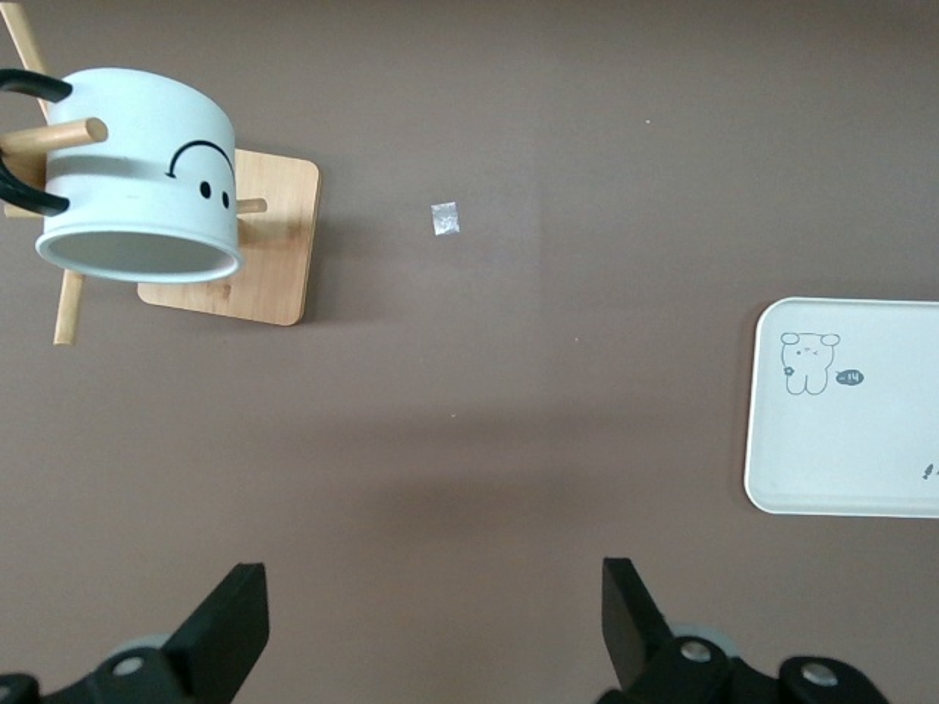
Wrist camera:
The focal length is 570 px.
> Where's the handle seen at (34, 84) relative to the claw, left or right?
left
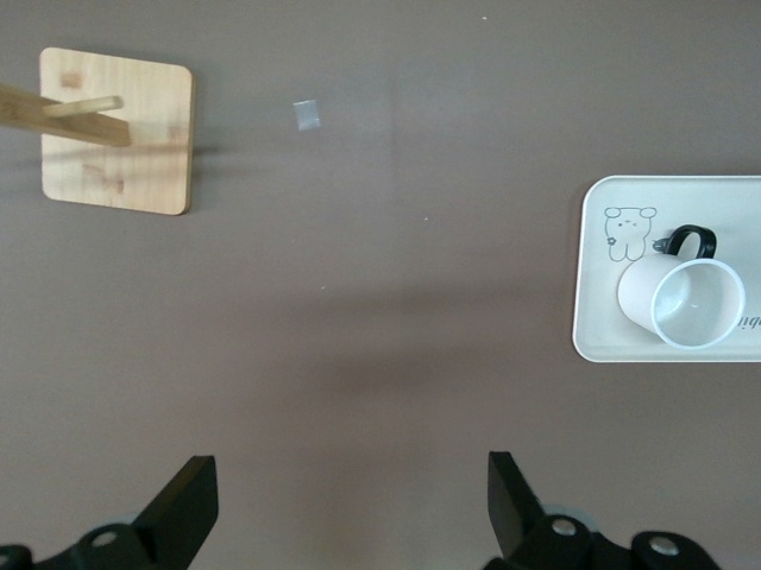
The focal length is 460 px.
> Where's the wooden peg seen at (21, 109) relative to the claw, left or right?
left
